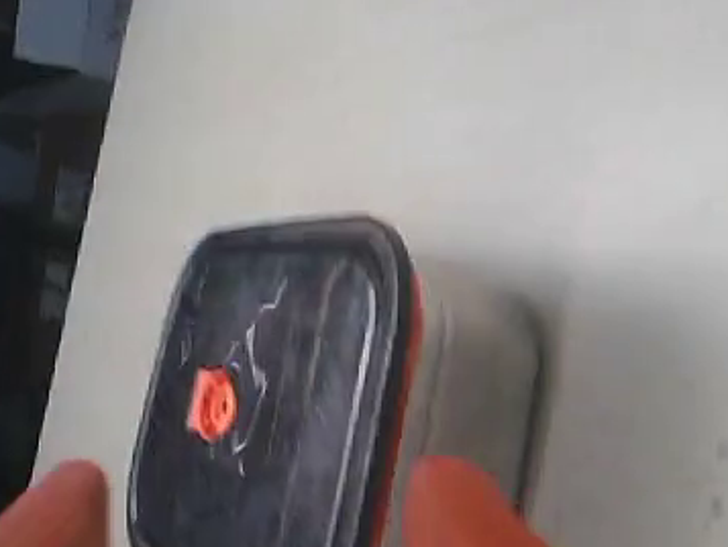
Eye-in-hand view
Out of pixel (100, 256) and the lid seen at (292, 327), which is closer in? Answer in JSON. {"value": "lid seen at (292, 327)"}
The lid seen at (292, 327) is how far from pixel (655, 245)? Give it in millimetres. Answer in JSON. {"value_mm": 128}
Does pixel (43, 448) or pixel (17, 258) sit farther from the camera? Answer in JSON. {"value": "pixel (17, 258)"}
